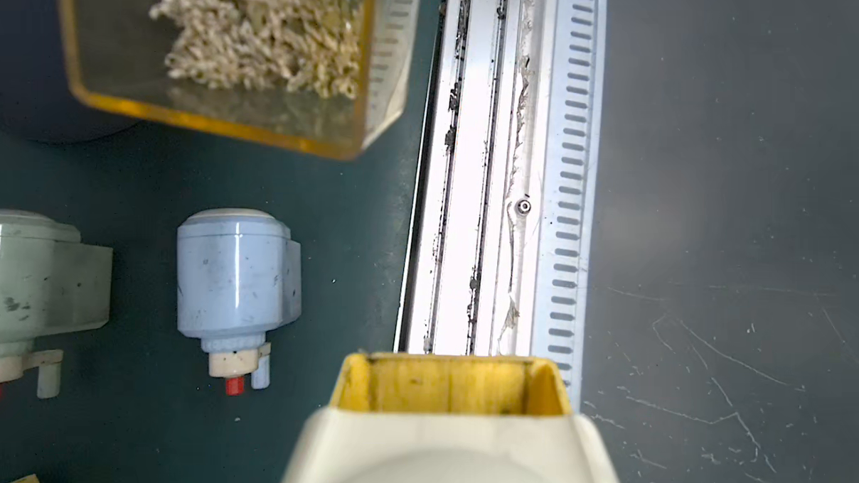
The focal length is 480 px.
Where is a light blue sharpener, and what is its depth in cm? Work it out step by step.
Pixel: (237, 278)
Edges: (239, 209), (239, 393)
Size in pixels = 393 − 209 = 184 px
Physical size ≈ 9.6 cm
Depth = focal length × physical size ÷ size in pixels = 480 × 9.6 ÷ 184 = 25.0 cm
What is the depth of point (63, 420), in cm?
30.7
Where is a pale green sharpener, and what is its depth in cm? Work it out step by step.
Pixel: (6, 284)
Edges: (10, 382), (20, 211)
Size in pixels = √((20 − 10)² + (382 − 211)²) = 171 px
Physical size ≈ 8.4 cm
Depth = focal length × physical size ÷ size in pixels = 480 × 8.4 ÷ 171 = 23.6 cm
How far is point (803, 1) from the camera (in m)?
0.409
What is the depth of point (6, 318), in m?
0.240
